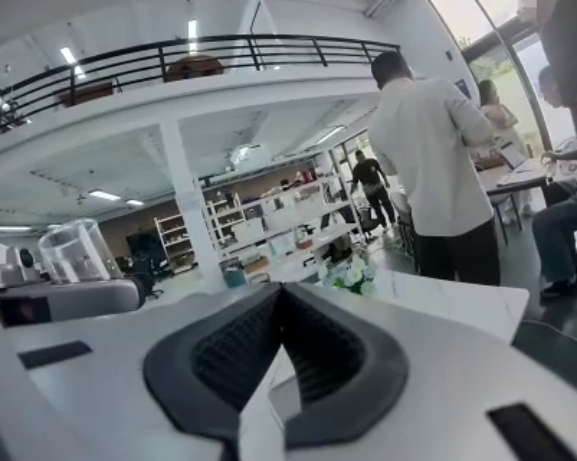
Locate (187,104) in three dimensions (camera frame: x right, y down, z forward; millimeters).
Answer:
(-1221, -1467, 2151)

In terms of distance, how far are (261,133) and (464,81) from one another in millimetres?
4600

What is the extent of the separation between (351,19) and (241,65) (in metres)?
3.416

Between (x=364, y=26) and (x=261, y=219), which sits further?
(x=364, y=26)

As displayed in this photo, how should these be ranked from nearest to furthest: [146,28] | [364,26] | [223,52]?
[223,52] → [146,28] → [364,26]

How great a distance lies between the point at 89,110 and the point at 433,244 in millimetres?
3336

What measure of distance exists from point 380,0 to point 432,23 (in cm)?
134.1

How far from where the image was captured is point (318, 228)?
416.0cm

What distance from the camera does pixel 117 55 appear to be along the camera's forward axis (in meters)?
1.875

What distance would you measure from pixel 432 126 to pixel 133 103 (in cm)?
281.7

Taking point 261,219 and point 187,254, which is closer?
point 261,219

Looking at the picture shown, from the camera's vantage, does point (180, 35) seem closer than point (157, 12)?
No

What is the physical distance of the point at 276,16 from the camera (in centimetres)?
287.4

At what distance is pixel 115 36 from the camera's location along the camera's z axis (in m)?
2.781

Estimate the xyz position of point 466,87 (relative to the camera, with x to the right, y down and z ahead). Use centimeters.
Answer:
(384.9, -275.5, 319.0)

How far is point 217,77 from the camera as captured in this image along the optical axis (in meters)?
2.186

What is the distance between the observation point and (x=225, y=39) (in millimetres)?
2422

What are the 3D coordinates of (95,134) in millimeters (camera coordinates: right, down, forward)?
(-2226, -980, 1801)

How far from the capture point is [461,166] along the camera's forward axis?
707 millimetres

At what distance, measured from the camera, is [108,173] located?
3.417 metres

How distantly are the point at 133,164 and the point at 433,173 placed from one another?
4.622 metres

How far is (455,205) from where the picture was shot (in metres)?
0.760

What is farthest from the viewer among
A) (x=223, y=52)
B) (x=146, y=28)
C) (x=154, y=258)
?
(x=154, y=258)
